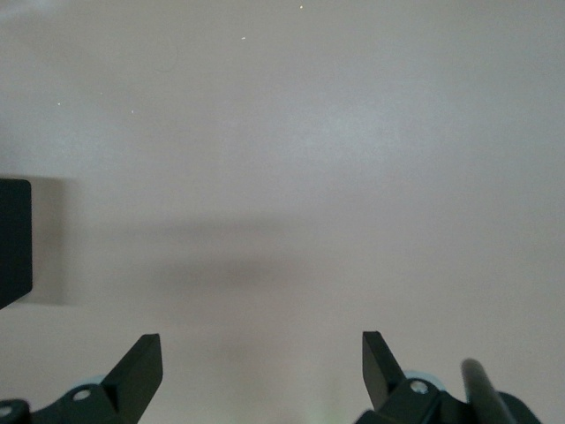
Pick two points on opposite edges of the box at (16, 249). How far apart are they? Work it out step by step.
Physical span ≈ 22.4 cm
Opposite edges: (16, 179), (16, 300)
Span in the image = 300 - 179 = 121 px
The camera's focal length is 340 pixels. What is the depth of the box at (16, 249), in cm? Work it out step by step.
Depth = focal length · physical span / span in the image = 340 · 22.4 / 121 = 62.9 cm
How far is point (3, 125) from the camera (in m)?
0.63
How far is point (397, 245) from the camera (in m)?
0.63
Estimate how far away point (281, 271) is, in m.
0.65
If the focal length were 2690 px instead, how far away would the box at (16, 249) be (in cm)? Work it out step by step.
Depth = focal length · physical span / span in the image = 2690 · 22.4 / 121 = 498.0 cm
